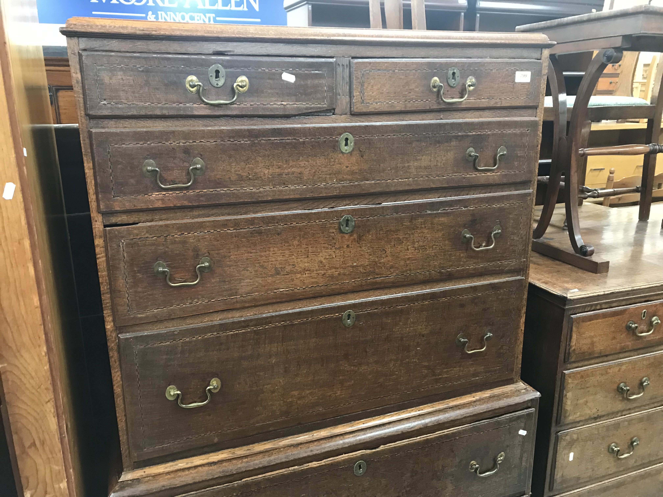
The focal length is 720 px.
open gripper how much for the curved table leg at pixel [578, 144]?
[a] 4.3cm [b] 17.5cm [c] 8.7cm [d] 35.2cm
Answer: [a]
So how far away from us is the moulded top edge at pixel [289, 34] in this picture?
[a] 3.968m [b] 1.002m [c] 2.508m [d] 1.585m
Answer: [d]
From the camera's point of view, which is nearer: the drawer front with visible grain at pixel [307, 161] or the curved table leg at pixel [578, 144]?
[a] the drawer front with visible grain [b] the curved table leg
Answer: [a]
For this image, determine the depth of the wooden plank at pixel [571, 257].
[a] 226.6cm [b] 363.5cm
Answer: [a]
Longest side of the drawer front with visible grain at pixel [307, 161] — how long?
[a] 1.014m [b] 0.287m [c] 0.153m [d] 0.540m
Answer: [a]
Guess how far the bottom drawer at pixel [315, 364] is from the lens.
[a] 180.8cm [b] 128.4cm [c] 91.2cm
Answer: [a]
